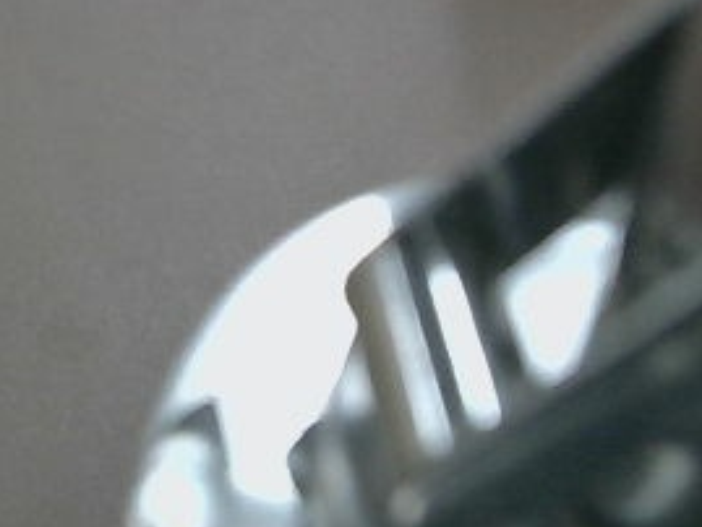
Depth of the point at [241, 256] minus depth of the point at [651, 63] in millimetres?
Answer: 134
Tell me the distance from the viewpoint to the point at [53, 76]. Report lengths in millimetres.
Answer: 317
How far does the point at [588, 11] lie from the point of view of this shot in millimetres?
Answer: 364
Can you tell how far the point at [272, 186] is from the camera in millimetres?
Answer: 301
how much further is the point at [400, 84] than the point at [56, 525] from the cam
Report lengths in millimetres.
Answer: 98
